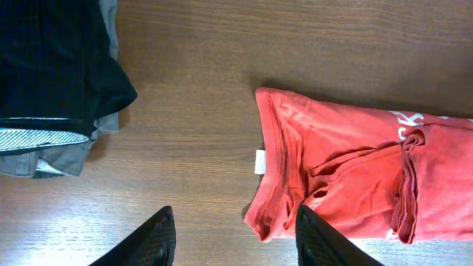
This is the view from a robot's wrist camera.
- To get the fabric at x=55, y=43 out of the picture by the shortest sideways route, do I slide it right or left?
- left
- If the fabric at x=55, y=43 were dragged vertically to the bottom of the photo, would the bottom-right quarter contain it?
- no
